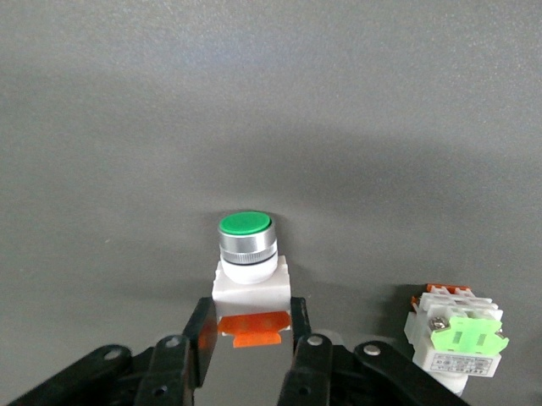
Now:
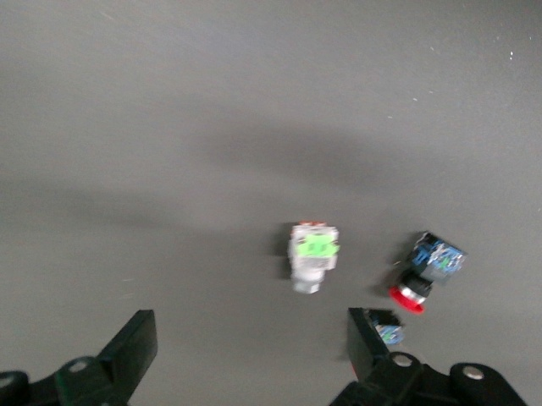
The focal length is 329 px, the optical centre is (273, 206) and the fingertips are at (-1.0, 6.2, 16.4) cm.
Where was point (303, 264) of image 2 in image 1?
[440, 365]
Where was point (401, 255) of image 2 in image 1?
out of view
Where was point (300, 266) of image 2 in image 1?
[434, 368]
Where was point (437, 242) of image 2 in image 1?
out of view
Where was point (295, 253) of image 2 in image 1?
[427, 343]
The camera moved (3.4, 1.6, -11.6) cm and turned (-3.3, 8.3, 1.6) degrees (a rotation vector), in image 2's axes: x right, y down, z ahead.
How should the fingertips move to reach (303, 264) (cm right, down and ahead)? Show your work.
Match in image 1: (440, 365)
Lens distortion: small
With the camera's turn undone = (440, 365) rotated by (3.3, -8.3, -1.6) degrees = (384, 330)
Disparity in x = 384 - 303 = 81 px
Pixels from centre = 384 - 273 = 111 px
Depth = (focal length * move right - pixels from centre * move ahead) / disparity = (329 * 3.4 - 111 * (-11.6)) / 81 = (1118.6 - (-1287.6)) / 81 = 2406.2 / 81 = 29.7 cm
Right of the camera = (x - centre x) * depth / focal length = (303 - 273) * 29.7 / 329 = 2.7 cm
Down from the camera = (y - centre y) * depth / focal length = (264 - 206) * 29.7 / 329 = 5.2 cm
Offset = (right, down, depth) - fingertips = (2.7, 5.2, 29.7) - (-1.0, 6.2, 16.4) = (3.7, -1.0, 13.3) cm
Between the fingers? no
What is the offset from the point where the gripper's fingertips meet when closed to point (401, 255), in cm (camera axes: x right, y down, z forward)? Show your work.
Match in image 1: out of view, so can't triangulate
Depth ~ 33.9 cm
Right of the camera = (x - centre x) * depth / focal length = (401 - 273) * 33.9 / 329 = 13.2 cm
Down from the camera = (y - centre y) * depth / focal length = (255 - 206) * 33.9 / 329 = 5.0 cm
Offset = (right, down, depth) - fingertips = (13.2, 5.0, 33.9) - (-1.0, 6.2, 16.4) = (14.2, -1.2, 17.5) cm
Between the fingers? no
